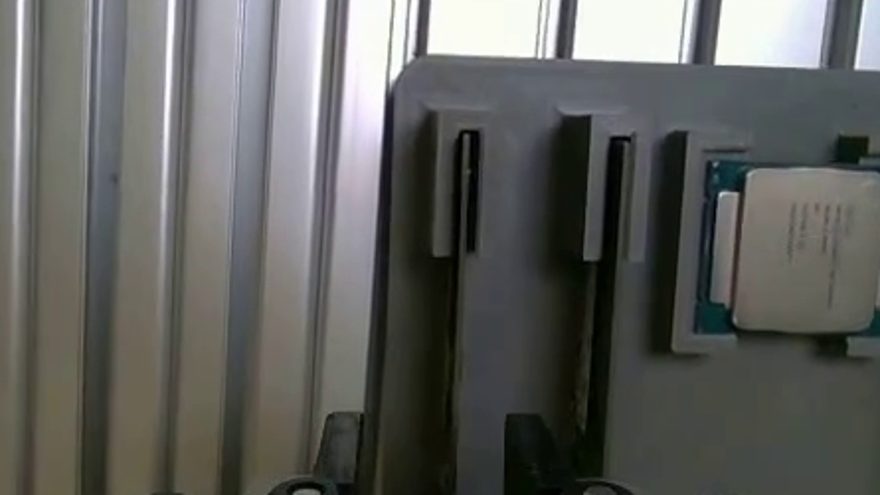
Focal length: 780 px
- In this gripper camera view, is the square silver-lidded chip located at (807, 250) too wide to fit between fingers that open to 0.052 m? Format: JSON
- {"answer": false}
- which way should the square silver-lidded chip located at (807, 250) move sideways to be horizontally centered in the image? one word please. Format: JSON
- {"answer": "left"}
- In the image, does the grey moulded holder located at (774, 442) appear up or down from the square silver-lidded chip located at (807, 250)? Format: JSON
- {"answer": "down"}
